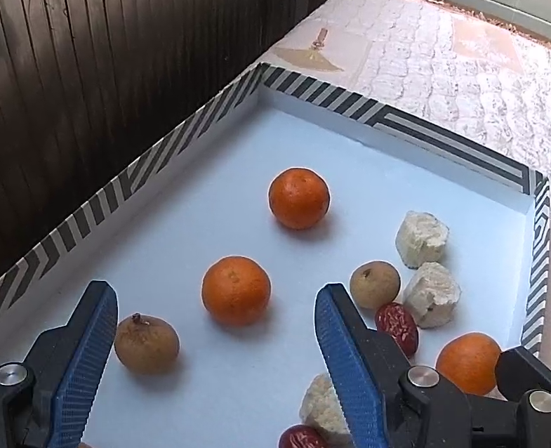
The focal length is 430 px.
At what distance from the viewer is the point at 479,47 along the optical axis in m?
0.470

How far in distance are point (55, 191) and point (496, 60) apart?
1.678 ft

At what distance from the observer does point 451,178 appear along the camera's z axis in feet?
0.936

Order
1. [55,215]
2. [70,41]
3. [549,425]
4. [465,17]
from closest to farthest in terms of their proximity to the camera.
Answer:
[549,425] < [70,41] < [55,215] < [465,17]

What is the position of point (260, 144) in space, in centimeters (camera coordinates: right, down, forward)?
(-1.0, -5.5, 29.4)

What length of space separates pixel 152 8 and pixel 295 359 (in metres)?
0.361

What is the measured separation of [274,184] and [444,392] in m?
0.169

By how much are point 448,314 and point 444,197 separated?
0.099 meters

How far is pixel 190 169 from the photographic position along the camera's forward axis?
266 mm

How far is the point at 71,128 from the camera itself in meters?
0.340

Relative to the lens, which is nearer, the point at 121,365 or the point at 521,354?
the point at 521,354

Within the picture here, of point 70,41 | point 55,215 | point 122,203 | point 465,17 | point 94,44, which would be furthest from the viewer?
point 465,17

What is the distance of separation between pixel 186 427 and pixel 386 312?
0.339 ft

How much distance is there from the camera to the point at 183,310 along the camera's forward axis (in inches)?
8.02

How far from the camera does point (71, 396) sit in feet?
0.243

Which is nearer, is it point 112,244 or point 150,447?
point 150,447

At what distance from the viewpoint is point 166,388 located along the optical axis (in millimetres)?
176

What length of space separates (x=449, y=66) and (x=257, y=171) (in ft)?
0.928

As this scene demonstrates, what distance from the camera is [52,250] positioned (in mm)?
184

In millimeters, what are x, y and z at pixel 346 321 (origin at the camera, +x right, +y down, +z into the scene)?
(18, 24, 103)

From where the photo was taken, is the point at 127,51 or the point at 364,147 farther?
the point at 127,51

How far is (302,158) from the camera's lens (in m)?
0.287

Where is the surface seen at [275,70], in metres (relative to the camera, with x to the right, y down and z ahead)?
(0.002, -0.110, 0.298)
